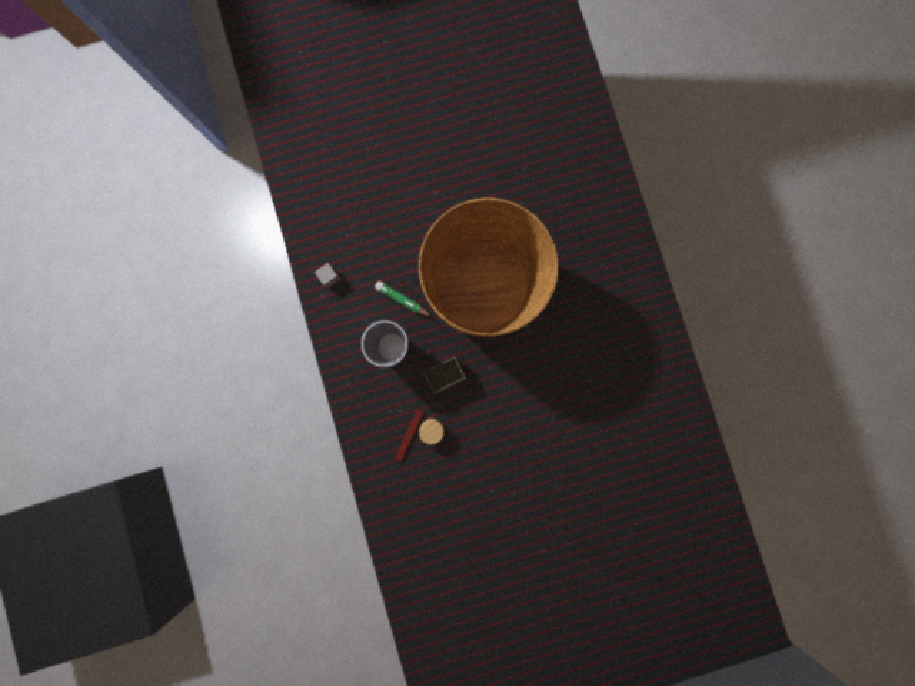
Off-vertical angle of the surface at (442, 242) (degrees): 9 deg
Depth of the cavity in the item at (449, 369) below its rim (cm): 4 cm
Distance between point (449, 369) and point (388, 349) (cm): 13 cm
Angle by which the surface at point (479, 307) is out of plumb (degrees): 90 deg
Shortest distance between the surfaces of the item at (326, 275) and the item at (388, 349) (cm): 14 cm
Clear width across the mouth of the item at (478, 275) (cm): 24 cm
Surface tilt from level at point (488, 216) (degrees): 84 deg
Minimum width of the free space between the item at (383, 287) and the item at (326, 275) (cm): 8 cm
